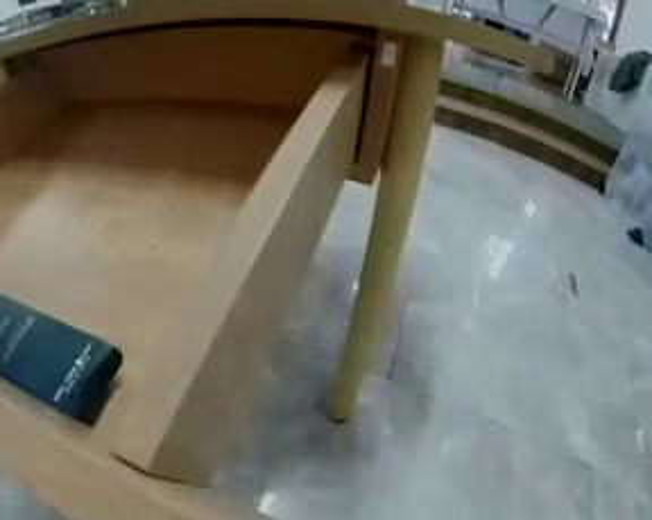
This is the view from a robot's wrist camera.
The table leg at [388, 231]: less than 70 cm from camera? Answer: yes
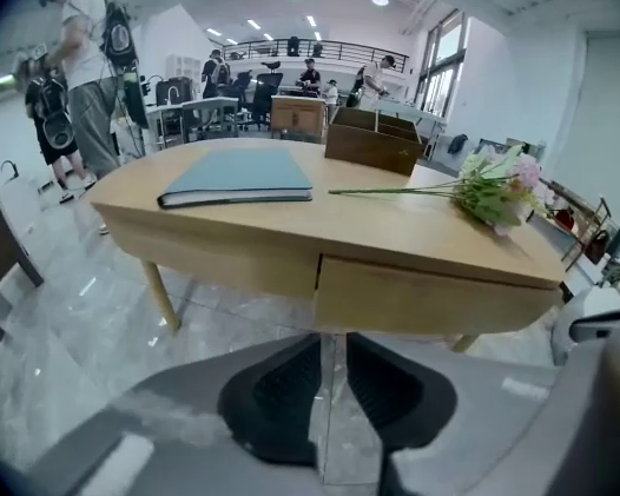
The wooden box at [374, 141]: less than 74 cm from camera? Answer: yes
